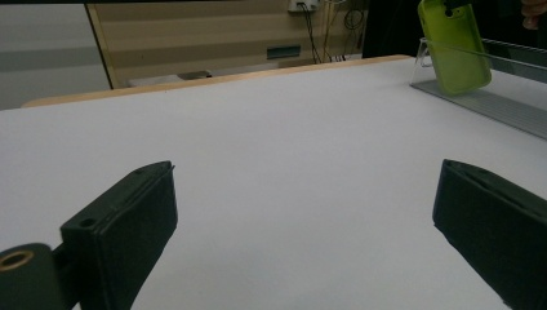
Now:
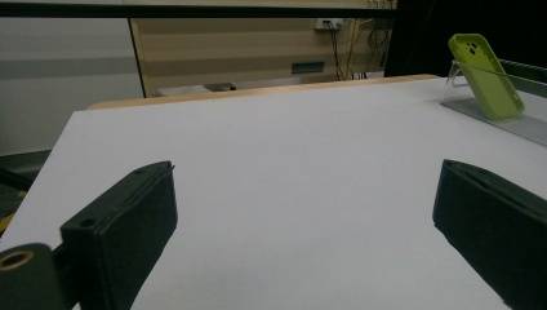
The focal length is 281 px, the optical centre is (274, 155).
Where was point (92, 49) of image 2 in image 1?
[47, 39]
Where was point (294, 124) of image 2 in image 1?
[252, 114]
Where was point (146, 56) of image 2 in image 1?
[109, 45]
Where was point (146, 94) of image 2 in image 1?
[113, 87]
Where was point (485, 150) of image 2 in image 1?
[453, 134]
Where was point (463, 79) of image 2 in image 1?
[430, 58]
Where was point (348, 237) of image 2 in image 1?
[296, 244]
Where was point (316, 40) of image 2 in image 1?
[291, 23]
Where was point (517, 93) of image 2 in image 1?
[486, 71]
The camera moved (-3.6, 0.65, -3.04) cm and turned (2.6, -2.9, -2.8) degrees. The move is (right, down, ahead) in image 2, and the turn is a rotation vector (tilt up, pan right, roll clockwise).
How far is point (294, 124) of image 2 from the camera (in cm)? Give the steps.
In image 1: (252, 114)
Lens distortion: small
With the camera's turn undone = (252, 114) rotated by (-2.6, 2.9, 2.8) degrees = (268, 126)
Shift in x = 268 - 294 = -26 px
Pixels from centre = 268 - 274 = -6 px
Depth = (focal length * move right - pixels from centre * move ahead) / shift = (281 * (-3.6) - (-6) * (-3.04)) / (-26) = (-1011.6 - 18.24) / (-26) = -1029.84 / (-26) = 39.6 cm
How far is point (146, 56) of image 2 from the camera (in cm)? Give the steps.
In image 1: (109, 45)
Lens distortion: small
With the camera's turn undone = (109, 45) rotated by (-2.6, 2.9, 2.8) degrees = (135, 55)
Shift in x = 135 - 146 = -11 px
Pixels from centre = 135 - 274 = -139 px
Depth = (focal length * move right - pixels from centre * move ahead) / shift = (281 * (-3.6) - (-139) * (-3.04)) / (-11) = (-1011.6 - 422.56) / (-11) = -1434.16 / (-11) = 130.4 cm
